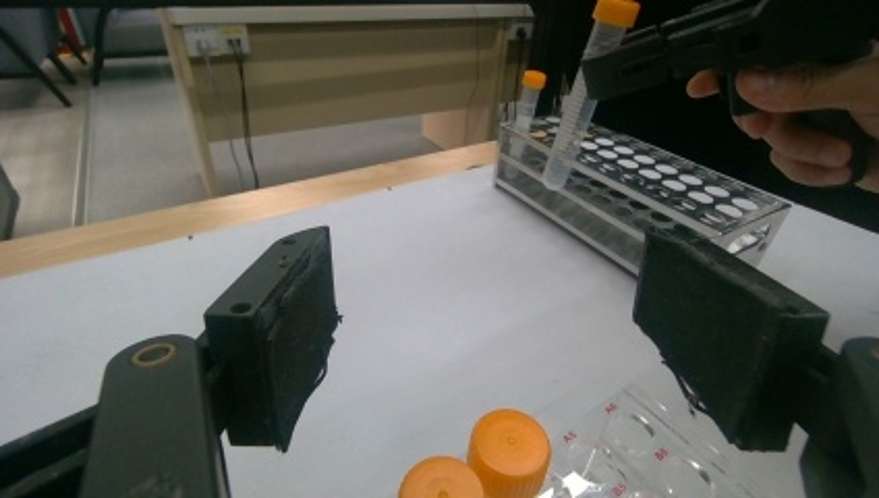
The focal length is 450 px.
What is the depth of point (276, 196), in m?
0.508
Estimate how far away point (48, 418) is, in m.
0.245
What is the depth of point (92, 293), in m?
0.329
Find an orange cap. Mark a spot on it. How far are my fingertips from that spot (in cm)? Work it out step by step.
Where the fingertips would meet: at (479, 256), depth ≈ 11.2 cm
Orange cap: at (508, 455), depth ≈ 11.2 cm
Ahead = object depth - fingertip depth = 11.2 - 11.2 = 0.0 cm
Right of the fingertips ≈ 0.8 cm
Down from the fingertips ≈ 4.9 cm
Distance = sqrt(ahead^2 + right^2 + down^2) = sqrt(0.0^2 + 0.8^2 + 4.9^2) = 5.0 cm
